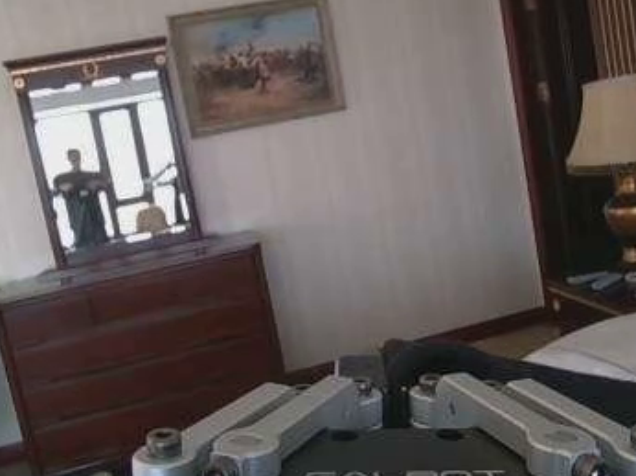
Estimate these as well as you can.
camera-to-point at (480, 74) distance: 3.89 metres
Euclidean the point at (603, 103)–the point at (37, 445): 2.69 metres
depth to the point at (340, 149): 3.79 metres
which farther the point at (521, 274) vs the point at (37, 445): The point at (521, 274)
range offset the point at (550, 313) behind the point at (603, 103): 1.49 metres
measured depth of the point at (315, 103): 3.72 metres
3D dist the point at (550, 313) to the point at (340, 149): 1.52 metres
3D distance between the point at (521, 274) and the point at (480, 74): 1.15 metres
